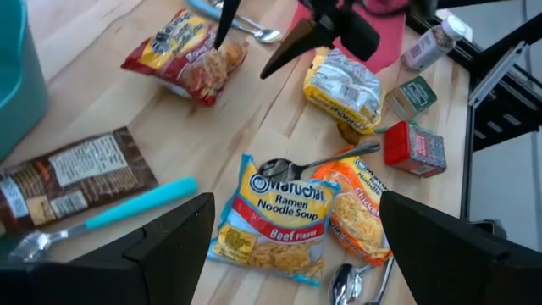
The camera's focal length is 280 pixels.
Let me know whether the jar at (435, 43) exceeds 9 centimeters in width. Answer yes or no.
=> No
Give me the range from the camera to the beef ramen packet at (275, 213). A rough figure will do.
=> Its depth is about 27 centimeters.
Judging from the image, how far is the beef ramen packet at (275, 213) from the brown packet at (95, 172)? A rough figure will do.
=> Estimated: 18 centimeters.
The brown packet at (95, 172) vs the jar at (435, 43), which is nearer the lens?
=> That would be the brown packet.
